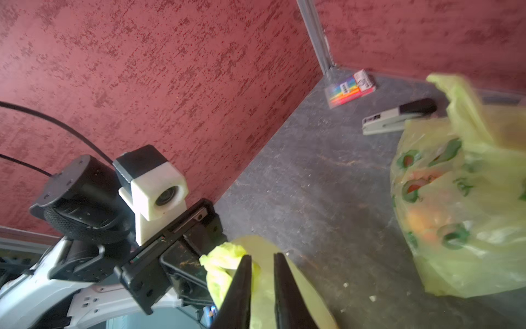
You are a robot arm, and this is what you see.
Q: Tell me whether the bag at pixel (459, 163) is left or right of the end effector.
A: right
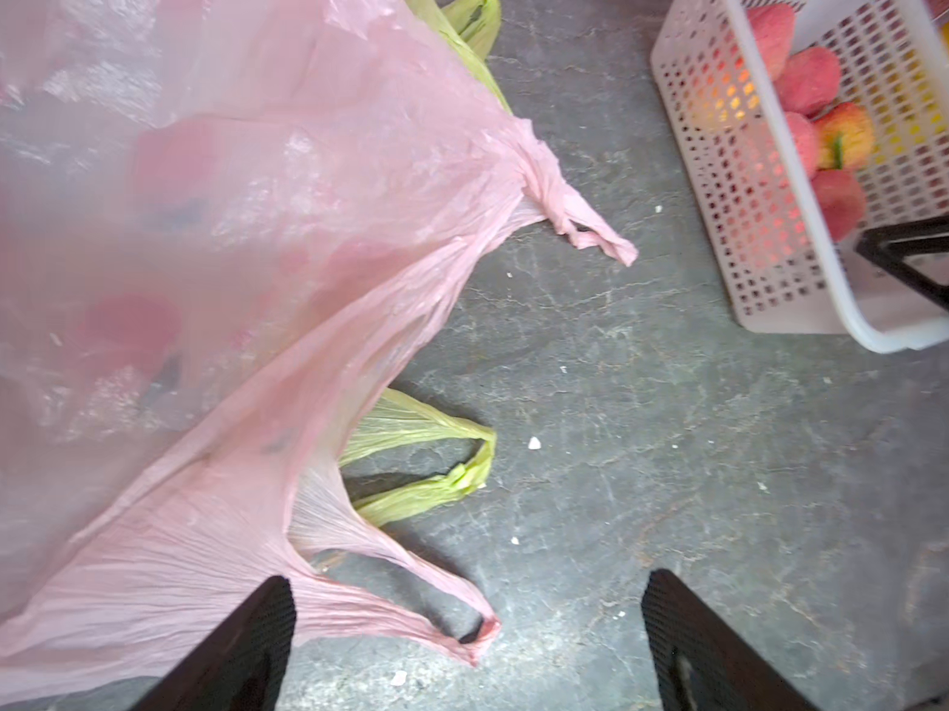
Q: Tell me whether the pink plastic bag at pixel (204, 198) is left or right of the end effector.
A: left
